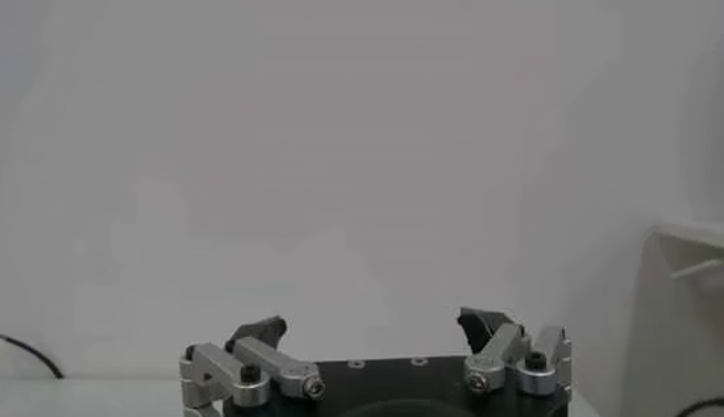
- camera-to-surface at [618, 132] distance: 543 mm
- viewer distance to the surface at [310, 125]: 550 mm
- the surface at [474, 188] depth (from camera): 558 mm
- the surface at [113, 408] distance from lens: 532 mm
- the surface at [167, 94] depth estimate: 547 mm
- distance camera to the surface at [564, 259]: 569 mm
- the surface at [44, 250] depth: 584 mm
